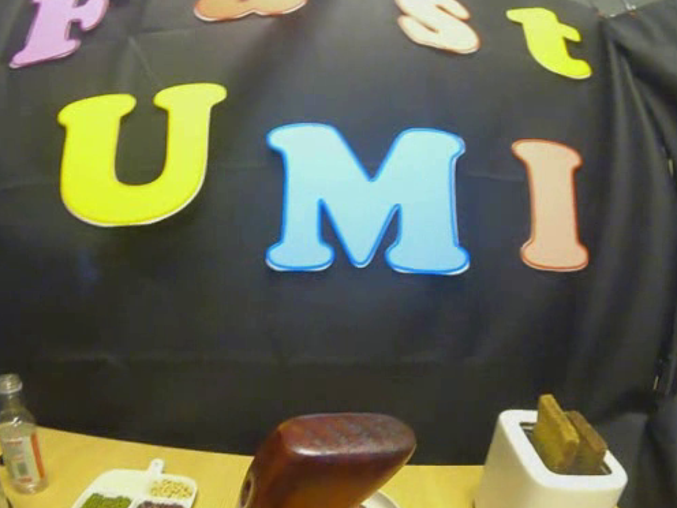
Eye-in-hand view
Operator: Report the depth value at the spoon at pixel (309, 489). Report lengths in m. No need to be exact.
Robot: 0.07 m
Operator: Of the holder at pixel (545, 503) and the tray at pixel (133, 503), which sits deeper in the scene?
Robot: The tray
Operator: What's the camera depth reading for the bottle at pixel (18, 434)? Report lengths in m. No need to be exact.
Robot: 0.44 m
Operator: Camera-to-spot at (276, 460) range? Report lengths in m. No need to be exact.
Robot: 0.07 m
Operator: How far would I have to move to get from the bottle at pixel (18, 434) to the tray at pixel (133, 503) in a straight line? Report lengths in m. No need to be exact.
Robot: 0.20 m
Operator: How far does the camera sit from the spot at (118, 59)? Report lengths in m. No need to be exact.
Robot: 0.81 m
Operator: Estimate depth: the spot at (265, 388). Report lengths in m. No need to be exact.
Robot: 0.79 m
